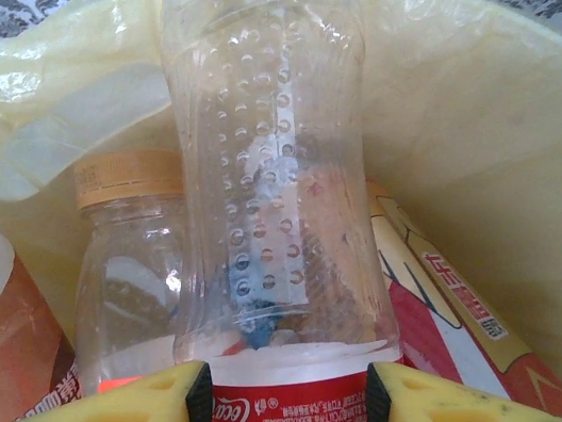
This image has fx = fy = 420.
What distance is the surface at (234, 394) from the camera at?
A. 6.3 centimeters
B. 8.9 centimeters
B
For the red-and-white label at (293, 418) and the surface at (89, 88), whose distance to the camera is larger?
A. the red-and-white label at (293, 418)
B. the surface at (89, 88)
B
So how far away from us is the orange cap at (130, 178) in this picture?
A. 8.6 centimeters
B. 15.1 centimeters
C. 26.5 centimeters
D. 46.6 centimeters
B
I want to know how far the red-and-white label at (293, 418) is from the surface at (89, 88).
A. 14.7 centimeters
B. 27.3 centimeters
A
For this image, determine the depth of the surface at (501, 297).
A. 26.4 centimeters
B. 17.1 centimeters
B
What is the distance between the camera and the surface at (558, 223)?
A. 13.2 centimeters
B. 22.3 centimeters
A
